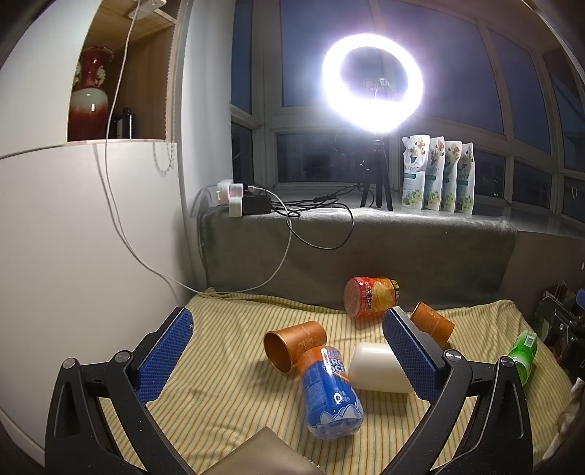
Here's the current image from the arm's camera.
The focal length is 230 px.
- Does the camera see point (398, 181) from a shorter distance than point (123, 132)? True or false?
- False
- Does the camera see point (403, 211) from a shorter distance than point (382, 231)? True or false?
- False
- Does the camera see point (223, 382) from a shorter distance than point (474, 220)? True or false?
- True
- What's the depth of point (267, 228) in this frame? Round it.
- 50 centimeters
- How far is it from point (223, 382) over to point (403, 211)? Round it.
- 59 centimeters
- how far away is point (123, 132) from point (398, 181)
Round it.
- 122 centimeters
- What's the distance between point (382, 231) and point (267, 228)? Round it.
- 25 centimeters
